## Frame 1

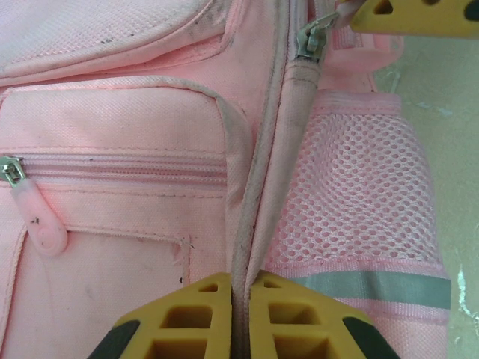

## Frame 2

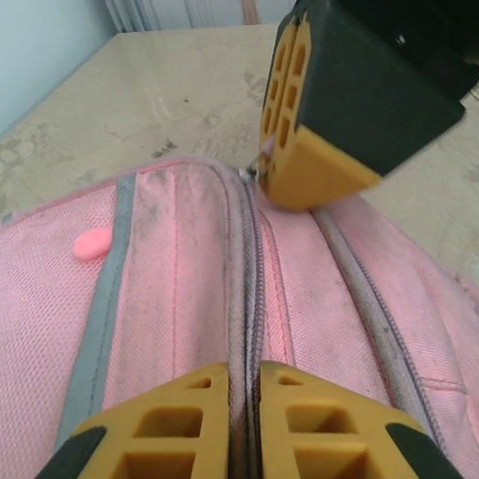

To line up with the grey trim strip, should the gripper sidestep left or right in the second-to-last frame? right
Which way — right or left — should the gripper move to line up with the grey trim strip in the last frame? left
